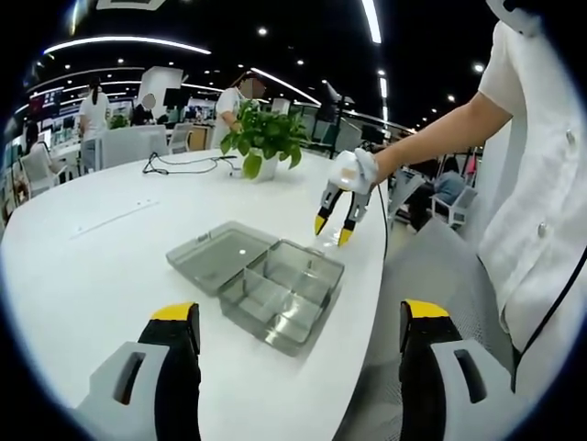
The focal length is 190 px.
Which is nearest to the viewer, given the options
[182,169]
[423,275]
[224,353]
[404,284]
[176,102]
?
[224,353]

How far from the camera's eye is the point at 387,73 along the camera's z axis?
2.903 meters

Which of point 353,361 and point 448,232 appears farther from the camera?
point 448,232

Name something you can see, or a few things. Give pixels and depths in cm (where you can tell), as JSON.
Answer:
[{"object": "plant", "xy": [265, 138], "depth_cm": 64.4}, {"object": "shirt", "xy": [541, 184]}, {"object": "white pot", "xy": [265, 171], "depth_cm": 73.2}]

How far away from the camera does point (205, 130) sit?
161.02 inches

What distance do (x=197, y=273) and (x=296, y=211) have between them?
0.358 m

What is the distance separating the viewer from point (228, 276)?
0.812ft

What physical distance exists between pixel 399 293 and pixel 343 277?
0.358 feet

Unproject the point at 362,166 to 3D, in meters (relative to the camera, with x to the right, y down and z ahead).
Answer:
(0.104, -0.084, 0.288)

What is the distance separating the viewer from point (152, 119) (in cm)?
259.5

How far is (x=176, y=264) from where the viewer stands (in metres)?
0.236

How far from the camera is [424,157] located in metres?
0.326

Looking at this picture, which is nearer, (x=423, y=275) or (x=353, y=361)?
(x=353, y=361)

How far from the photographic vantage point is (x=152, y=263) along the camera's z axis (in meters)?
0.253

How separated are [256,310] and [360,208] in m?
0.262

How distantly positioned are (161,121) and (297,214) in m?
3.928

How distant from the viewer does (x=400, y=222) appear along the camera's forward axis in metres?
2.802

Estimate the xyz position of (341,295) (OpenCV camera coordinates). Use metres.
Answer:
(0.072, 0.124, 0.295)
